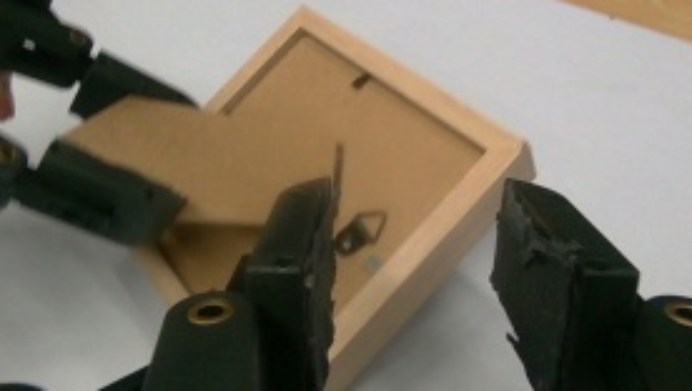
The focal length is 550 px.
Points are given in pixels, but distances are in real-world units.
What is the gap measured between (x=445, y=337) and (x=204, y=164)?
107 millimetres

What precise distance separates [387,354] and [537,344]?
0.124 metres

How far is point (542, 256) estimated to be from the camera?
0.080m

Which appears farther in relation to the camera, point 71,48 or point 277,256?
point 71,48

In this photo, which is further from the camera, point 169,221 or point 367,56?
point 367,56

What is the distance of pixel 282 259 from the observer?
7.4 centimetres

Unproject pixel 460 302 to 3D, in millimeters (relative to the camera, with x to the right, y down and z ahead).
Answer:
(45, 42, 213)

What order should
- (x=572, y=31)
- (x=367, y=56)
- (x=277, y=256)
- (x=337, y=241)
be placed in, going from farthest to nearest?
(x=572, y=31) > (x=367, y=56) > (x=337, y=241) > (x=277, y=256)

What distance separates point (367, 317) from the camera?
159 mm

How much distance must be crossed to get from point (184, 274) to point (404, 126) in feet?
0.310

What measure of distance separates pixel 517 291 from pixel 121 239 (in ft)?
0.386

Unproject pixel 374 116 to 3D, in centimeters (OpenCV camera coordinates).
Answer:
(1.1, -2.8, 19.7)

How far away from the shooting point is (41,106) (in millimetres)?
325

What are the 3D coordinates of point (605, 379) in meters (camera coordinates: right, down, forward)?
(0.036, 0.026, 0.074)

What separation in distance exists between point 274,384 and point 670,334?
51 millimetres

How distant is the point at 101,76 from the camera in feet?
0.575

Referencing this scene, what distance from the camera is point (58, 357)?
21.1 centimetres

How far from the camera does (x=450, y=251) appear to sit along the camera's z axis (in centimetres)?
16.8

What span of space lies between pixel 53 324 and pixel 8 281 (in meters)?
0.035

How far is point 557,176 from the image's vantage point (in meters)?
0.254

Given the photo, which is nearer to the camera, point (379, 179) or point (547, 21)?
point (379, 179)

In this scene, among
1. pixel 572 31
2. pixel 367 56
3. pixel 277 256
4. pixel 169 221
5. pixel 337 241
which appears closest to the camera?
pixel 277 256

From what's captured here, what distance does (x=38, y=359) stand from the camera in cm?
21.1
